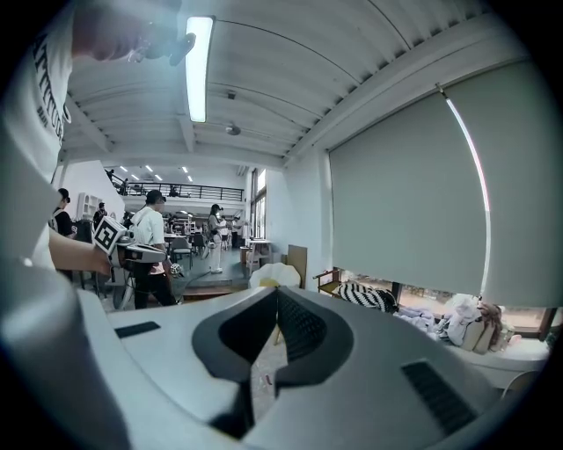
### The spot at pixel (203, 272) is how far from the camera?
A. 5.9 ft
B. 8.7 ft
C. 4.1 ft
B

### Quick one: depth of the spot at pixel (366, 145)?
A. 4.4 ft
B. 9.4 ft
A

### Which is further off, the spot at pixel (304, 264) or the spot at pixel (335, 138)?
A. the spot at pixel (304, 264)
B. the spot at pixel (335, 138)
A

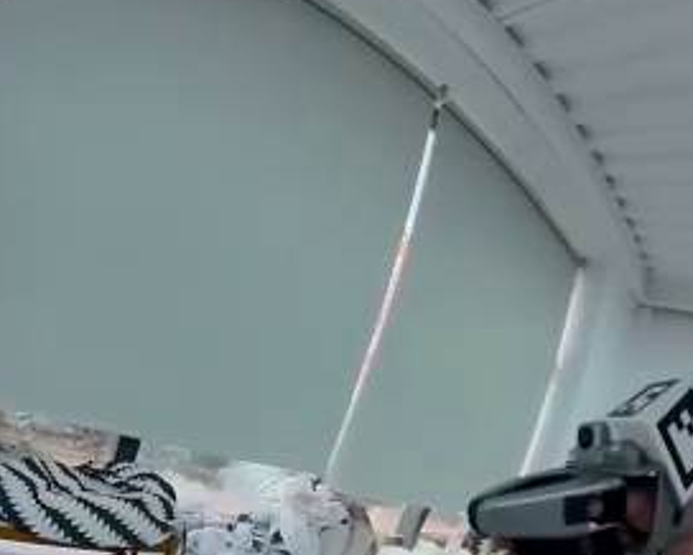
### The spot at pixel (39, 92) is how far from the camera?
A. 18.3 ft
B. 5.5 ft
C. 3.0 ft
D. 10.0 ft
C

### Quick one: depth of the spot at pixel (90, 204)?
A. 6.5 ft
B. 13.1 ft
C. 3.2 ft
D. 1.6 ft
C

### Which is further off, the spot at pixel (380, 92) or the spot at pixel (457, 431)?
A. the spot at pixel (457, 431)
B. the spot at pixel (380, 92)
A

